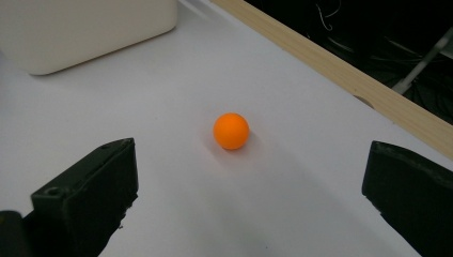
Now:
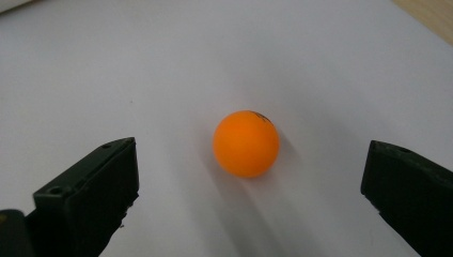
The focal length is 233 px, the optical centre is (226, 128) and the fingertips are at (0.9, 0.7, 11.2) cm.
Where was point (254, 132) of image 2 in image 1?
[237, 123]
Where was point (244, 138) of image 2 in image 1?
[232, 125]
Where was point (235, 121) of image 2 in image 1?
[226, 118]
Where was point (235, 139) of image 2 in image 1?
[227, 126]
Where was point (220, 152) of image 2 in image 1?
[217, 135]
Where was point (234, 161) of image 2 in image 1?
[227, 137]
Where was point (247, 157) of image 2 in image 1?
[234, 135]
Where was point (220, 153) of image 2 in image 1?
[217, 136]
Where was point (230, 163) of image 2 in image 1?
[223, 140]
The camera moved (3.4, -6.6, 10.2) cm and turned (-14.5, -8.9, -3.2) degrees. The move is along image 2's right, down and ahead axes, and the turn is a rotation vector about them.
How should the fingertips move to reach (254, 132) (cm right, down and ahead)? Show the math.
Match in image 1: (237, 123)
Lens distortion: small
With the camera's turn undone = (237, 123) rotated by (14.5, 8.9, 3.2) degrees = (277, 63)
Disparity in y = 63 - 132 = -69 px
Pixels from centre = 63 - 128 = -65 px
Depth = (focal length * move down - pixels from centre * move ahead) / disparity = (233 * (-6.6) - (-65) * 10.2) / (-69) = (-1537.8 - (-663)) / (-69) = -874.8 / (-69) = 12.7 cm
Right of the camera = (x - centre x) * depth / focal length = (254 - 226) * 12.7 / 233 = 1.5 cm
Down from the camera = (y - centre y) * depth / focal length = (132 - 128) * 12.7 / 233 = 0.2 cm
From the fingertips = (right, down, depth) - fingertips = (1.5, 0.2, 12.7) - (0.9, 0.7, 11.2) = (0.6, -0.5, 1.5) cm
Between the fingers? no
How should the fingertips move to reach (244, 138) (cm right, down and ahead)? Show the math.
Match in image 1: (232, 125)
Lens distortion: small
With the camera's turn undone = (232, 125) rotated by (14.5, 8.9, 3.2) degrees = (272, 65)
Disparity in y = 65 - 138 = -73 px
Pixels from centre = 65 - 128 = -63 px
Depth = (focal length * move down - pixels from centre * move ahead) / disparity = (233 * (-6.6) - (-63) * 10.2) / (-73) = (-1537.8 - (-642.6)) / (-73) = -895.2 / (-73) = 12.3 cm
Right of the camera = (x - centre x) * depth / focal length = (244 - 226) * 12.3 / 233 = 1.0 cm
Down from the camera = (y - centre y) * depth / focal length = (138 - 128) * 12.3 / 233 = 0.5 cm
From the fingertips = (right, down, depth) - fingertips = (1.0, 0.5, 12.3) - (0.9, 0.7, 11.2) = (0.1, -0.2, 1.1) cm
Between the fingers? maybe
